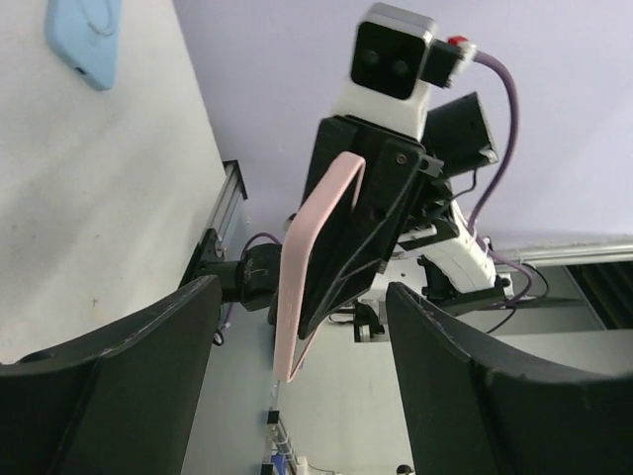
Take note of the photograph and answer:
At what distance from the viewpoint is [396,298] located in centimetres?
13.1

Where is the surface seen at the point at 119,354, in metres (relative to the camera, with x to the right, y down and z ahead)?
(-0.039, 0.022, 0.076)

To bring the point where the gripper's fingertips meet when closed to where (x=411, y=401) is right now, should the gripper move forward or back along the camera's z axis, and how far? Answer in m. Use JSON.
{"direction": "back", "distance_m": 0.042}

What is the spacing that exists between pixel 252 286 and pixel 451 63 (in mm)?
388

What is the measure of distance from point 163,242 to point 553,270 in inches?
148.13

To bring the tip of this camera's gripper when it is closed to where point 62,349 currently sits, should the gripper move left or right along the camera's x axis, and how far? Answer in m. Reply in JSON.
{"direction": "left", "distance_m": 0.047}

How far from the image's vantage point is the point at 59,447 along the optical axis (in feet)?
0.203

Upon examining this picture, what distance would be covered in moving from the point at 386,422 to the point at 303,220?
8.420ft

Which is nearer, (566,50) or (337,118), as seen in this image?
(337,118)

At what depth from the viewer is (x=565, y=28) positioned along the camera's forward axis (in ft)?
2.064

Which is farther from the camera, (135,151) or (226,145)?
(226,145)

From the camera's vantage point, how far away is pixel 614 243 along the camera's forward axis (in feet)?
2.864

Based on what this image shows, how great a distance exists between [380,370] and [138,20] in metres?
2.555

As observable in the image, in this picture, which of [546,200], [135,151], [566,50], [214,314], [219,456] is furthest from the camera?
[546,200]

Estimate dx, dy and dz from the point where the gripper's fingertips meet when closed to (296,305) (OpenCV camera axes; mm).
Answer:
(-4, 12, 31)

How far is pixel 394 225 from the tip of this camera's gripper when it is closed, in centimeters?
11.0

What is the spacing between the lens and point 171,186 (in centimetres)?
51.8

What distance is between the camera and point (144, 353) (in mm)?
86

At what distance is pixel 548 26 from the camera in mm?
629

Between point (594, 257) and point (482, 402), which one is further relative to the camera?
point (594, 257)

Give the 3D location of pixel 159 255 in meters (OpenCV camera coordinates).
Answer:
(-0.188, 0.017, 0.471)

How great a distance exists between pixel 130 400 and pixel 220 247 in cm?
58.6

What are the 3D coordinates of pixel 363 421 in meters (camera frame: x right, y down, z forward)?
(0.306, 1.121, 2.424)

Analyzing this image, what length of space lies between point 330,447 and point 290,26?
233.6cm

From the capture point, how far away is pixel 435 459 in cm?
8.7

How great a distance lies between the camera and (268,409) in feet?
2.964

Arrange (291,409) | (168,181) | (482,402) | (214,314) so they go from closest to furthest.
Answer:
(482,402)
(214,314)
(168,181)
(291,409)
